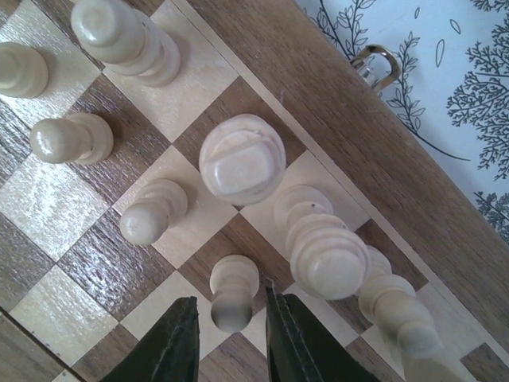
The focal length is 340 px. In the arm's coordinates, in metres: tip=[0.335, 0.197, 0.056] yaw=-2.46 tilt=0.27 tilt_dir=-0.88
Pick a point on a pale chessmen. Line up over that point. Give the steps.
Pale chessmen: at (6, 65)
Going straight down, the gripper lands at: (238, 315)
Gap right in the picture ≈ -0.061 m
Gap up in the picture ≈ 0.070 m
Picture right, in the arm's axes = (cos(yaw), sin(yaw)) = (cos(-2.46), sin(-2.46)) = (-0.777, -0.630)
Picture up, in the arm's axes = (-sin(yaw), cos(yaw)) = (0.630, -0.777)
Move = gap right × picture right + gap up × picture up = -0.061 × (-0.777, -0.630) + 0.070 × (0.630, -0.777) = (0.091, -0.016) m
Target = tip + move = (0.335, 0.197) + (0.091, -0.016) = (0.426, 0.181) m
Length of the move = √(0.091² + (-0.016)²) = 0.092 m
Lined up before moving (within 0.02 m)? 0.092 ≥ 0.02, so no
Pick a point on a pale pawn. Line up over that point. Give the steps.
Pale pawn: at (72, 138)
Going straight down, the gripper lands at: (238, 315)
Gap right in the picture ≈ -0.041 m
Gap up in the picture ≈ 0.050 m
Picture right, in the arm's axes = (cos(yaw), sin(yaw)) = (cos(-2.46), sin(-2.46)) = (-0.777, -0.630)
Picture up, in the arm's axes = (-sin(yaw), cos(yaw)) = (0.630, -0.777)
Move = gap right × picture right + gap up × picture up = -0.041 × (-0.777, -0.630) + 0.050 × (0.630, -0.777) = (0.063, -0.013) m
Target = tip + move = (0.335, 0.197) + (0.063, -0.013) = (0.398, 0.184) m
Length of the move = √(0.063² + (-0.013)²) = 0.064 m
Lined up before moving (within 0.02 m)? 0.064 ≥ 0.02, so no
